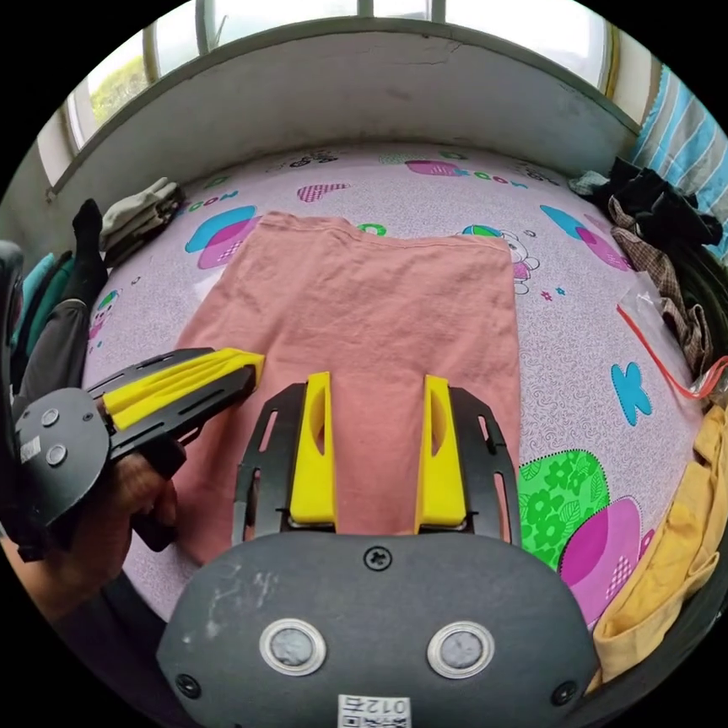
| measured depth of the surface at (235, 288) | 0.264 m. |
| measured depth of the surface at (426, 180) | 0.414 m. |
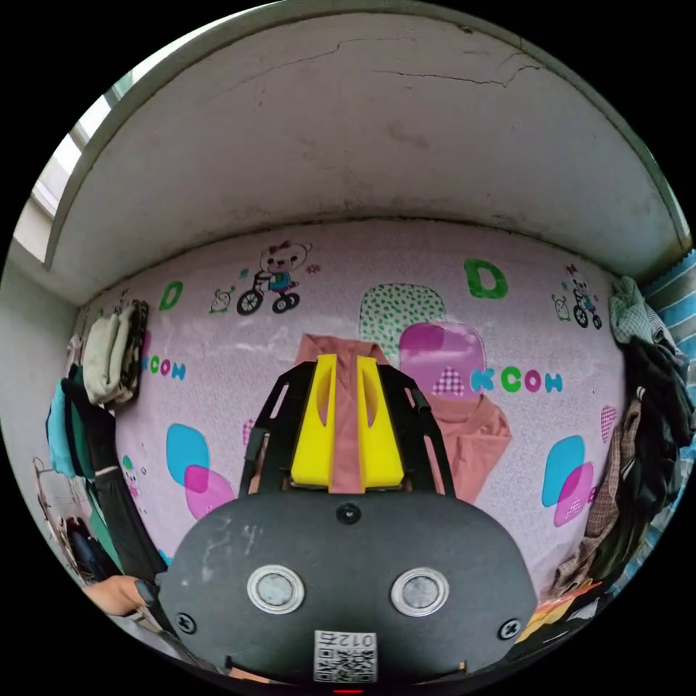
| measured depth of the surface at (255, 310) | 0.362 m. |
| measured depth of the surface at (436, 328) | 0.310 m. |
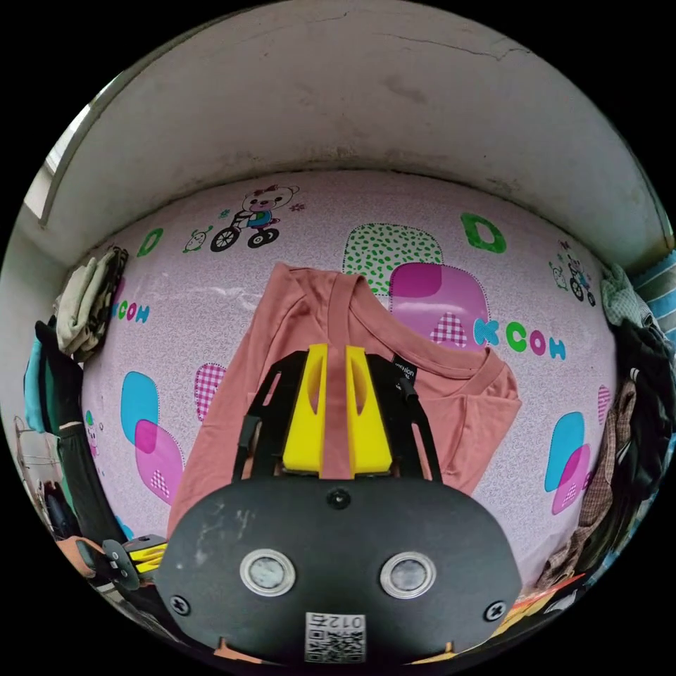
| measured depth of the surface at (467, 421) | 0.176 m. |
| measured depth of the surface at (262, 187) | 0.328 m. |
